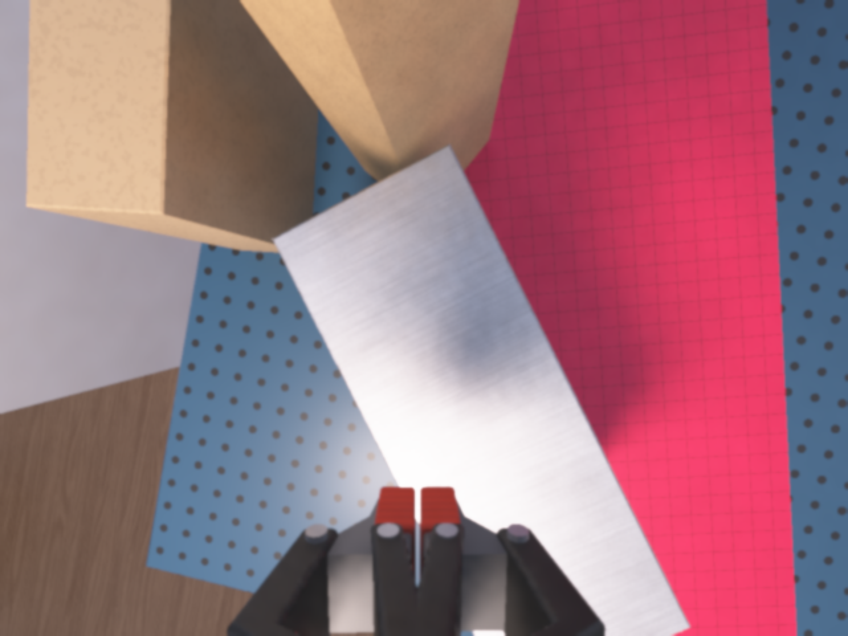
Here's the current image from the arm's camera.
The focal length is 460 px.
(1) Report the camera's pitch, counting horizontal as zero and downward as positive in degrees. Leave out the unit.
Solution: 85
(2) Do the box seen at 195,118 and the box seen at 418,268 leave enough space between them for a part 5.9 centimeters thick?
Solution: No.
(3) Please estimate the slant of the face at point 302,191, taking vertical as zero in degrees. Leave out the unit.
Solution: 0
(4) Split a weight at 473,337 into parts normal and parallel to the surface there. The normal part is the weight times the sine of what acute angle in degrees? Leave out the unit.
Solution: 90
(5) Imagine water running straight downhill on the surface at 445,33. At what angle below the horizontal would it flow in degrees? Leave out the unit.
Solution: 90
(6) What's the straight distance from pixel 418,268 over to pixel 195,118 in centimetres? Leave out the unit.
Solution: 9.6
